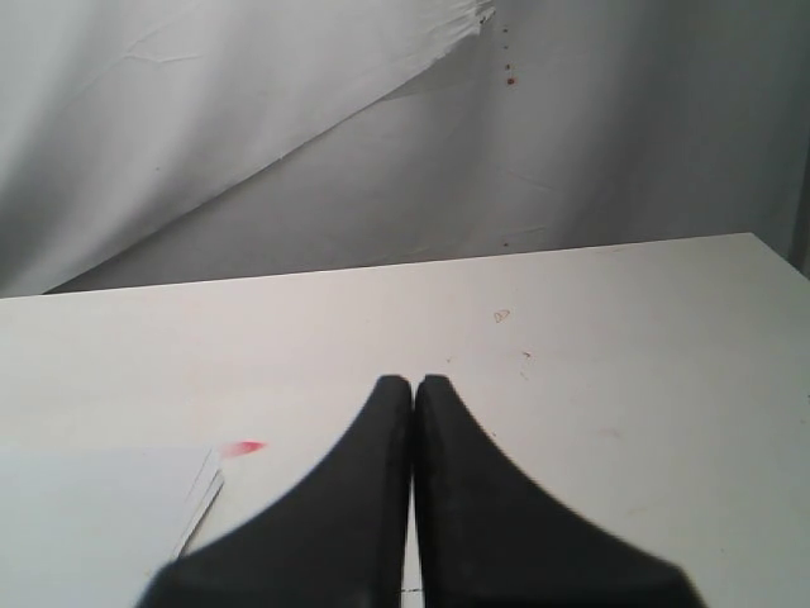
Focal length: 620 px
Input: how much sideways and how much vertical for the gripper to target the paper located at (x=91, y=518)
Use cm.
Output: left 19.6cm, down 20.7cm
Input: Forward distance along the gripper's pointing direction, fingertips to the paper located at (x=91, y=518) in cm?
Output: 22.1cm
